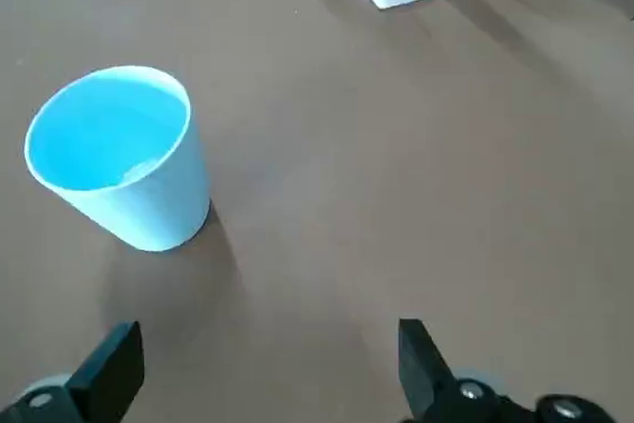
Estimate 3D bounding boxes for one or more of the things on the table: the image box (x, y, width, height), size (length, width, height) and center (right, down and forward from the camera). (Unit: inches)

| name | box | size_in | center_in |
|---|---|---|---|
| light blue cup | [25, 66, 185, 185] | [2.9, 2.8, 3.3] | [-3.7, -0.7, 9.0] |

